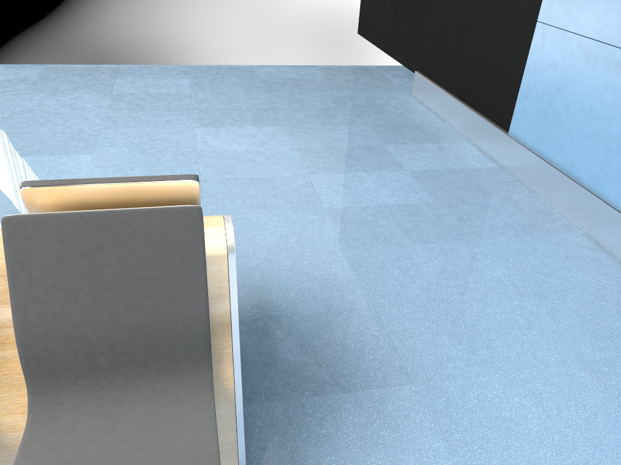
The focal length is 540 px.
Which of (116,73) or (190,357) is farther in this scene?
(116,73)

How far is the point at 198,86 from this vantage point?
5428 millimetres

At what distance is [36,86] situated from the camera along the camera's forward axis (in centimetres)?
514

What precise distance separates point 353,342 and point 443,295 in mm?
600

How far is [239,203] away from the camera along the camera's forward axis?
3.35m

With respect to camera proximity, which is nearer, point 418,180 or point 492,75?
point 418,180

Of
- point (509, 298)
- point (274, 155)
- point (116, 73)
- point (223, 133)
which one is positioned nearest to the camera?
point (509, 298)

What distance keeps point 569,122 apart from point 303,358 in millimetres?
2358

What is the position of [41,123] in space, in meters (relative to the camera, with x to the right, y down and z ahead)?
(-2.16, -0.88, 4.32)

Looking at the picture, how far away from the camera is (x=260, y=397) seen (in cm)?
203

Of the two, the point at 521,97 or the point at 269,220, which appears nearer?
the point at 269,220

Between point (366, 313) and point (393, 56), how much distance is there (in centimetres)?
528

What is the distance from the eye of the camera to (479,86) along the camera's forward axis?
5.01m

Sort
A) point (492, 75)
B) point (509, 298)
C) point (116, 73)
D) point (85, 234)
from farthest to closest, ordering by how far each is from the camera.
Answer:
1. point (116, 73)
2. point (492, 75)
3. point (509, 298)
4. point (85, 234)

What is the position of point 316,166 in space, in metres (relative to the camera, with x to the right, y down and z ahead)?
(0.04, -0.48, 3.90)

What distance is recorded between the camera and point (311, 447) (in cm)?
185

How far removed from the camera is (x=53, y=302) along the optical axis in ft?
4.53

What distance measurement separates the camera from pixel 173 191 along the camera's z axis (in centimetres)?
160

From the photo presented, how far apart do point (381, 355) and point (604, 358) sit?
0.97m

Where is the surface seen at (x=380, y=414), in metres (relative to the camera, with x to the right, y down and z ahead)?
(0.26, 0.67, 1.99)

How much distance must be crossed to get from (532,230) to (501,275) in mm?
594

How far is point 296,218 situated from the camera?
3.22 meters

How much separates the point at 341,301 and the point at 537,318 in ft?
3.03
